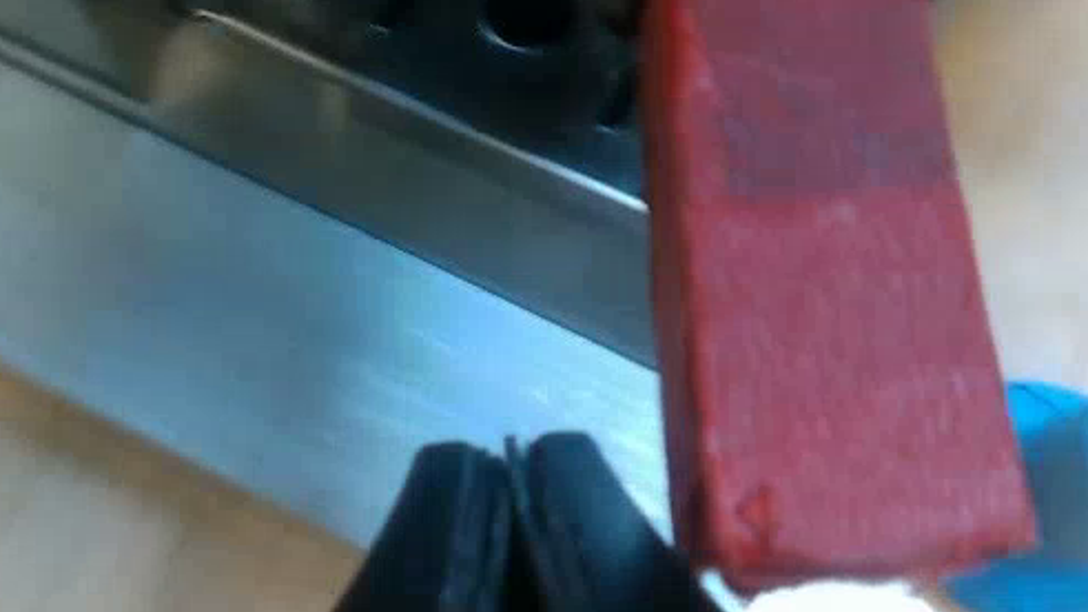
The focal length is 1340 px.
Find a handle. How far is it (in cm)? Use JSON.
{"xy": [818, 249], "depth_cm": 8.6}
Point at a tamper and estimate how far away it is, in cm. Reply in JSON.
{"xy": [1055, 564], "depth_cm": 25.1}
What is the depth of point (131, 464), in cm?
28.2
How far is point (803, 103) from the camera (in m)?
0.090
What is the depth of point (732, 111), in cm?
9.0
